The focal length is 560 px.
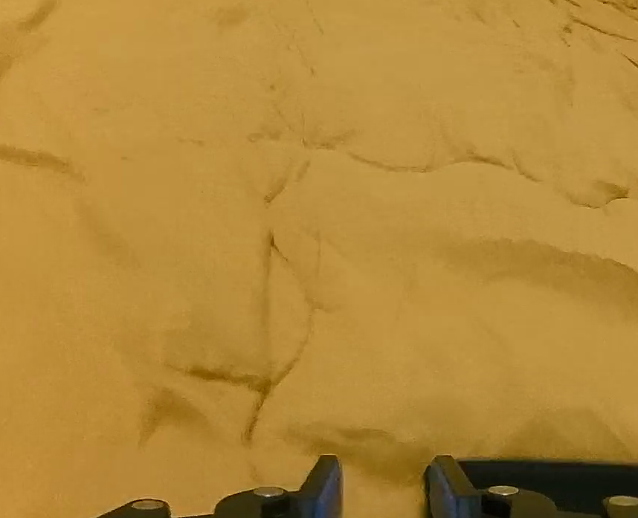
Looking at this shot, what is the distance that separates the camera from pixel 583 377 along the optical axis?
0.20m

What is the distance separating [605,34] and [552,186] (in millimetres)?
491

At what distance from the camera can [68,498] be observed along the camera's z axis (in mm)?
143

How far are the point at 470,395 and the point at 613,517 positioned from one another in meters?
0.11

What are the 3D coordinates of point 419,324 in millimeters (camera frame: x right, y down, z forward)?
(39, 25, 210)

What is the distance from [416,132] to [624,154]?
6.69 inches

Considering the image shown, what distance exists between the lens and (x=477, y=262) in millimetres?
240

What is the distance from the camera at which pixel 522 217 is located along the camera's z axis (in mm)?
268

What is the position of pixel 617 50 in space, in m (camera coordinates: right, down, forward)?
(0.360, -0.275, 0.588)

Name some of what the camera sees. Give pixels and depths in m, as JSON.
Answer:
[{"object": "yellow bed", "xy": [308, 174], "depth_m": 0.275}]

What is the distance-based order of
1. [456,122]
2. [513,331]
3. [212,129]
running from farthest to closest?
[456,122]
[212,129]
[513,331]

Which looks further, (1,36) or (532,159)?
(1,36)

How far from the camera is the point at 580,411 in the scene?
7.36 inches

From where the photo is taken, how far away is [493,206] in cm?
27.2

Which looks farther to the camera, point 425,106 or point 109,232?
point 425,106

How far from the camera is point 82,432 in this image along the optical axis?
16.0 cm

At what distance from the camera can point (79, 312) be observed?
0.636 feet

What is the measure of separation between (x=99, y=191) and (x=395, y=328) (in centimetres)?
14.9
